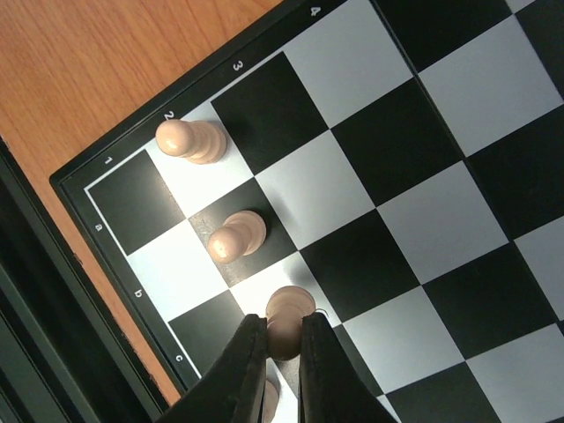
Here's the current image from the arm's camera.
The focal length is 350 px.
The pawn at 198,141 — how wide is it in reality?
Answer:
1.2 centimetres
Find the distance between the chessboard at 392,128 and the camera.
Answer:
11.5 centimetres
